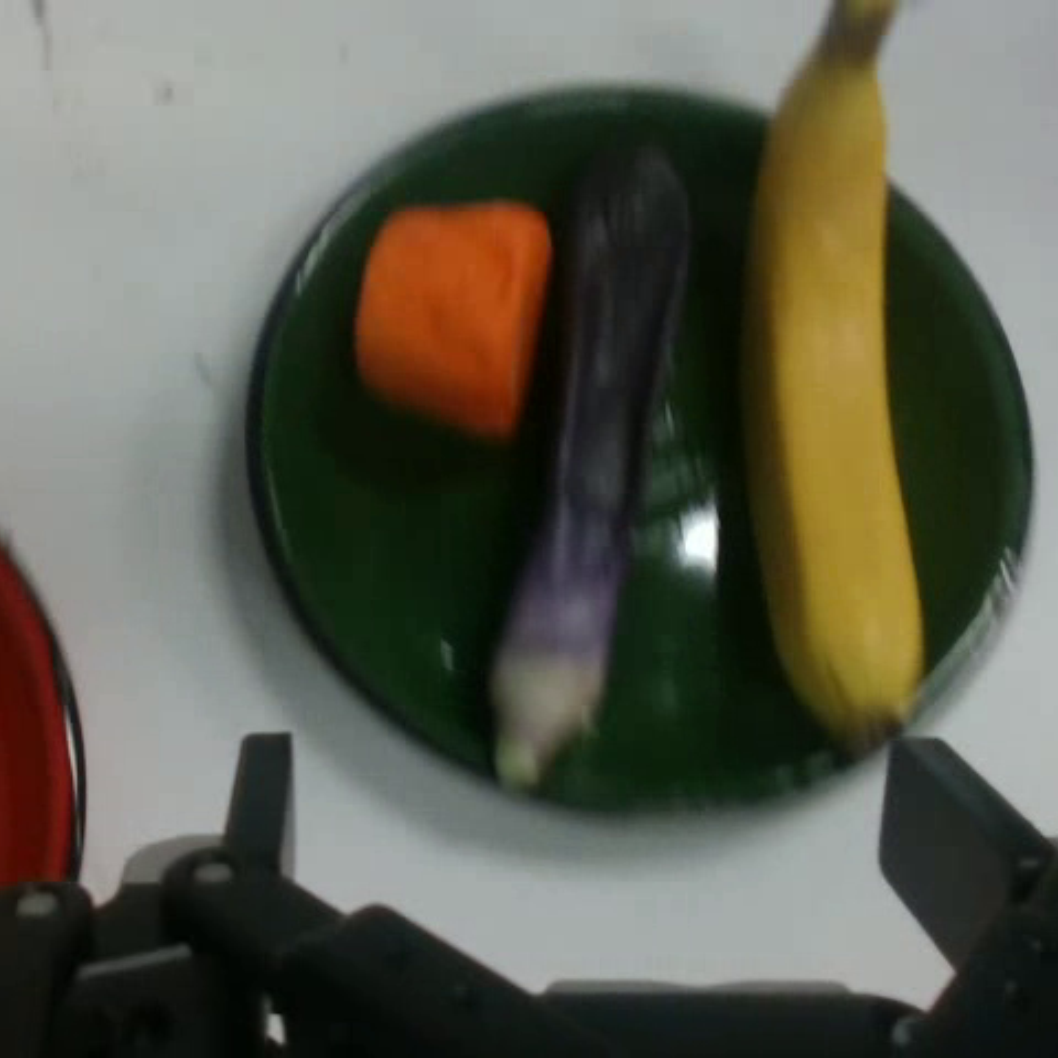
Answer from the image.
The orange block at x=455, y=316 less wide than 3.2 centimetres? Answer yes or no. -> no
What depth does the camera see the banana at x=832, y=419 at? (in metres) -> 0.355 metres
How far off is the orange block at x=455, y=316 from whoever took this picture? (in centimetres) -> 37.1 centimetres
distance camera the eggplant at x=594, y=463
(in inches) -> 14.1 inches
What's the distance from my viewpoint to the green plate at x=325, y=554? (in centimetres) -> 37.9 centimetres
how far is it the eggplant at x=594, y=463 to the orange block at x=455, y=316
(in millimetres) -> 57 millimetres
